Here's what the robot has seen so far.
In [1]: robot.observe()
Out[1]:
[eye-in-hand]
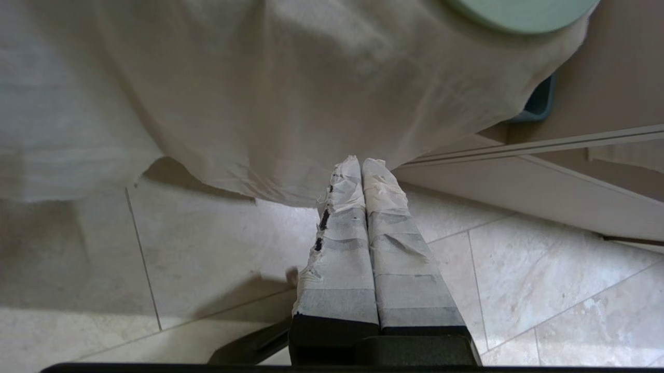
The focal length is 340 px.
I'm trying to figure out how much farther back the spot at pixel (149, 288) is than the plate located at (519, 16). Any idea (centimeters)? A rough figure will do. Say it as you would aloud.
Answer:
Thirty-five centimetres
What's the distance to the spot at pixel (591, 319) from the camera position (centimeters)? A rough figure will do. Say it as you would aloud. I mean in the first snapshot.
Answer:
One hundred one centimetres
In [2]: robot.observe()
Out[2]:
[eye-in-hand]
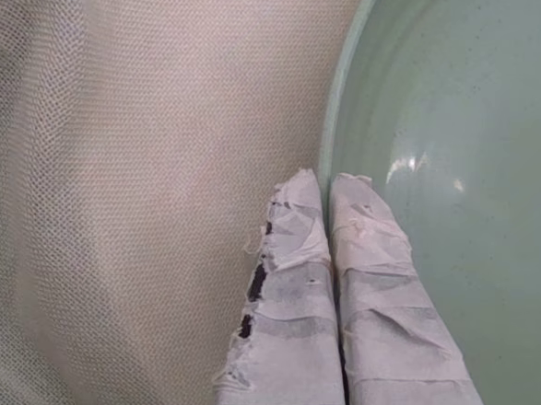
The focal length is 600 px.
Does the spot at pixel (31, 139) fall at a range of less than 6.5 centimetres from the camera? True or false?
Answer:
False
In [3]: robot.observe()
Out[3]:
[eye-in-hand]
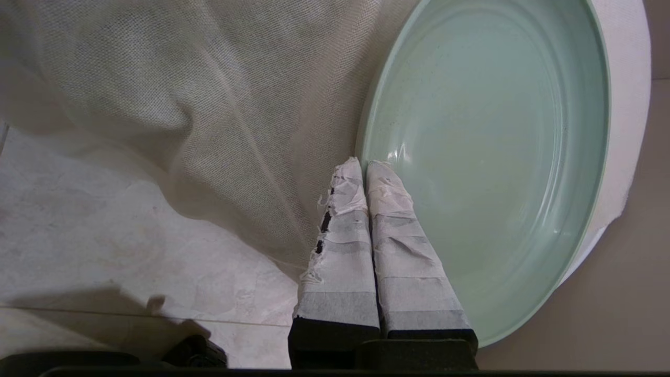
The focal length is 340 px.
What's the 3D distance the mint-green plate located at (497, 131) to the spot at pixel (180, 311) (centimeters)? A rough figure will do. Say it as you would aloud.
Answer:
Sixty-two centimetres
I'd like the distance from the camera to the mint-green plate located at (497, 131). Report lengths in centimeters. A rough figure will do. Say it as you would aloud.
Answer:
Eighteen centimetres
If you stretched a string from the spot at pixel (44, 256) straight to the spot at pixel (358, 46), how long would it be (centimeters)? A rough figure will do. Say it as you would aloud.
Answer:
Sixty centimetres
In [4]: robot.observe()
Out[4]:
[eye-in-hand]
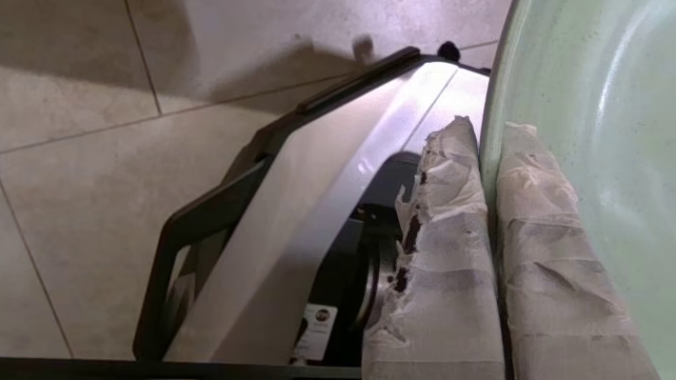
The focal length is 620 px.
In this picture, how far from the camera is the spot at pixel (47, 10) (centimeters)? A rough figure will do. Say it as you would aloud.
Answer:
Sixty-nine centimetres
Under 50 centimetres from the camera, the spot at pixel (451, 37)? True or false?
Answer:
False
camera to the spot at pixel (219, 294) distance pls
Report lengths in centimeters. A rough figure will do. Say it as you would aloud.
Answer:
Fifty-six centimetres
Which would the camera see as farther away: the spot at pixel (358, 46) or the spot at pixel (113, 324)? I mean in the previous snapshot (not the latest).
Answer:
The spot at pixel (113, 324)
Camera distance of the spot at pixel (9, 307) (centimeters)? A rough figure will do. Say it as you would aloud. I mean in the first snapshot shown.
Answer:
Fifty centimetres
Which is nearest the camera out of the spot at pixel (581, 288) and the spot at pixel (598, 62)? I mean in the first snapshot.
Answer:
The spot at pixel (598, 62)
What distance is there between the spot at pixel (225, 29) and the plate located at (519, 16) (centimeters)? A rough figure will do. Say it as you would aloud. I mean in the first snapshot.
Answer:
Nineteen centimetres
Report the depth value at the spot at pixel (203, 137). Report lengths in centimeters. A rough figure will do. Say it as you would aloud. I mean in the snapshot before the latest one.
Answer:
Fourteen centimetres
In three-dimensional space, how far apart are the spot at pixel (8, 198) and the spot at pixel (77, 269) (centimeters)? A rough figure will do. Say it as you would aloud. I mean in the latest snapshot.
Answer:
Eleven centimetres
